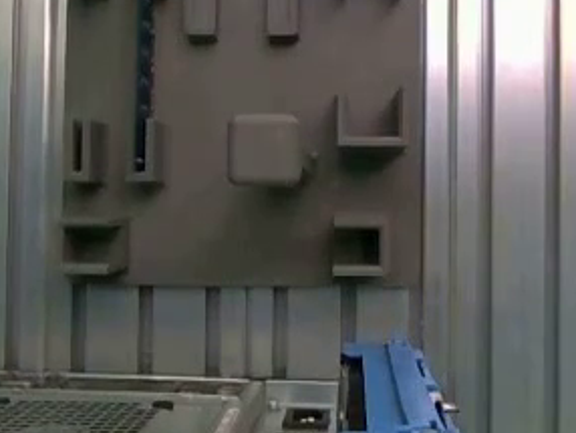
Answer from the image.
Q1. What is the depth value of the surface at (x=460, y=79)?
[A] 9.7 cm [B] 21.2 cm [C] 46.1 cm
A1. C

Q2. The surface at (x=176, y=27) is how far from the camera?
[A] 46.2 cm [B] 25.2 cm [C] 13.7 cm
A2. A

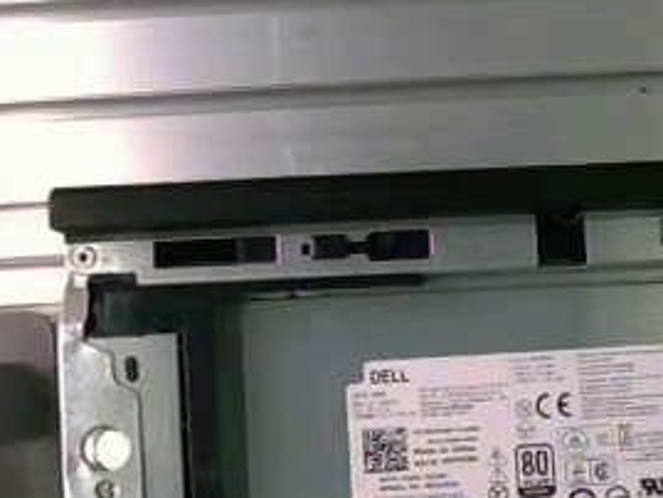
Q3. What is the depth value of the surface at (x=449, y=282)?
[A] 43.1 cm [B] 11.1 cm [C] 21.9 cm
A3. C

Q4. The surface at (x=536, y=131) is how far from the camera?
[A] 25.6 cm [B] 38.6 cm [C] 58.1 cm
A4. B

